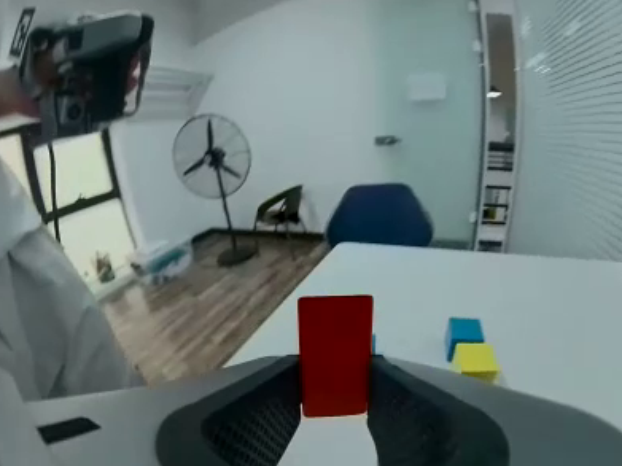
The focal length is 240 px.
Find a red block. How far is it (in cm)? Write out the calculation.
Position in the image: (338, 352)
Endpoints: (299, 356), (371, 356)
Size in the image = 371 − 299 = 72 px
Physical size ≈ 3.1 cm
Depth = focal length × physical size / size in the image = 240 × 3.1 / 72 = 10.3 cm
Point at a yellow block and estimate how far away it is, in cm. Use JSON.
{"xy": [473, 360], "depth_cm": 16.3}
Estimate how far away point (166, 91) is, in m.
2.338
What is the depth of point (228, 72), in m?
2.176
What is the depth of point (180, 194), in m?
2.802
